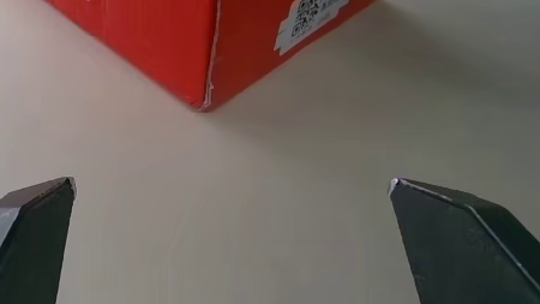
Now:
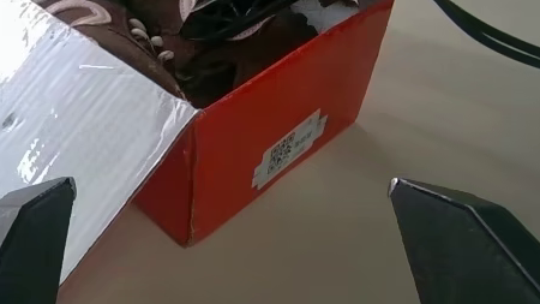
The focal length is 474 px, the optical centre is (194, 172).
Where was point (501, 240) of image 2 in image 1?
on the gripper
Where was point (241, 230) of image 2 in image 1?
[258, 106]
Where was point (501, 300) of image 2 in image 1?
on the gripper
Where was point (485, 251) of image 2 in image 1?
on the gripper
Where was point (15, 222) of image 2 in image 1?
on the gripper
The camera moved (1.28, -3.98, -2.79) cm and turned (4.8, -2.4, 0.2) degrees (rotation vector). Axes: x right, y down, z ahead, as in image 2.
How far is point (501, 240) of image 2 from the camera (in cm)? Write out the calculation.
Same point in image 1: it moves with the camera, so can't triangulate
Depth ≈ 7.1 cm
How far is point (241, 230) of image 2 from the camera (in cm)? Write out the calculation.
Same point in image 1: (258, 106)
Lens distortion: small
With the camera's turn undone = (258, 106) rotated by (-4.8, 2.4, -0.2) degrees = (278, 146)
Parallax in y = 146 - 230 = -84 px
Pixels from centre = 146 - 172 = -26 px
Depth = (focal length · move down - pixels from centre · move ahead) / parallax = (474 · (-3.98) - (-26) · (-2.79)) / (-84) = (-1886.52 - 72.54) / (-84) = -1959.06 / (-84) = 23.3 cm
